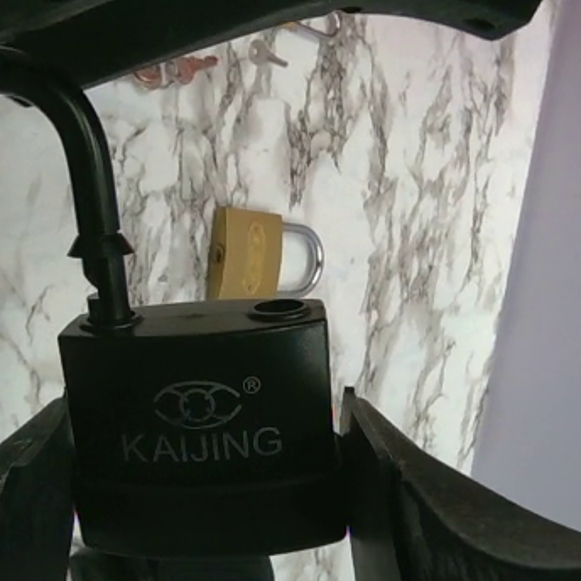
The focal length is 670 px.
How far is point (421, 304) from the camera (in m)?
0.609
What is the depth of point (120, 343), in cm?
12.4
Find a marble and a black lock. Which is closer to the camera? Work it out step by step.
Marble: at (389, 141), depth ≈ 54.2 cm
Black lock: at (200, 402), depth ≈ 12.3 cm
Compare the depths: 12.3 < 54.2
Answer: black lock
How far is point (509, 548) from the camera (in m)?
0.064
